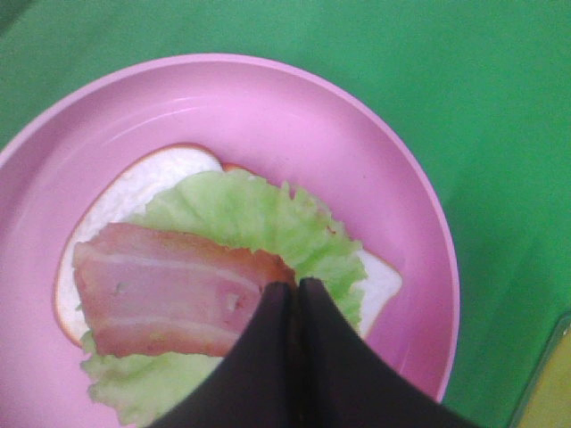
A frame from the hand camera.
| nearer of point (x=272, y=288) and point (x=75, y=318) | point (x=272, y=288) |
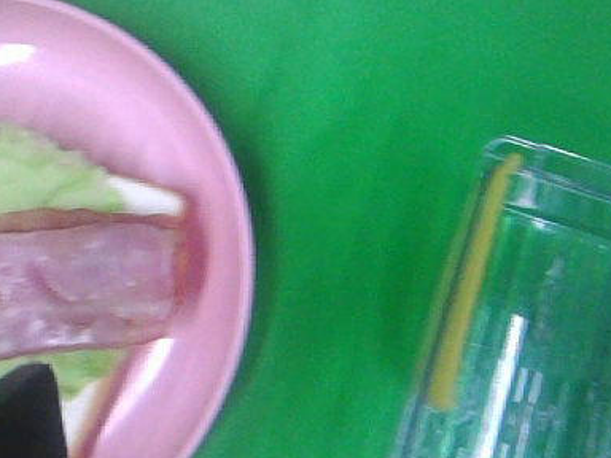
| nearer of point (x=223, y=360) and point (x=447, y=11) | point (x=223, y=360) |
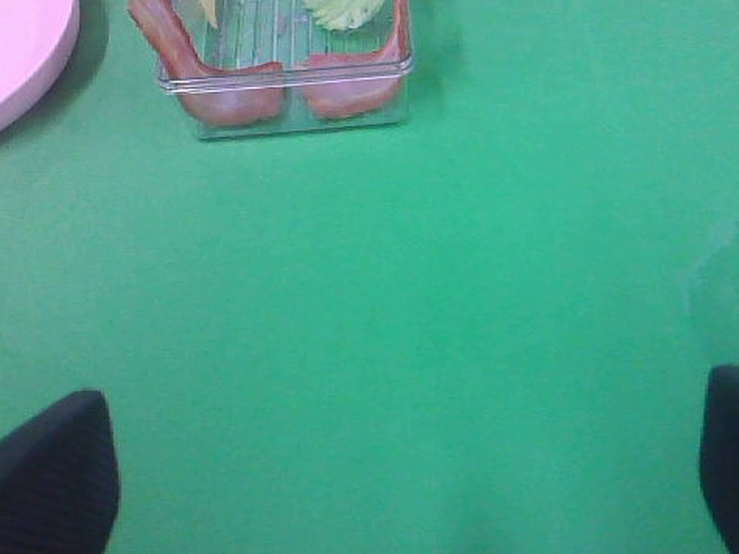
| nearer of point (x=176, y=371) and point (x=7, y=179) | point (x=176, y=371) |
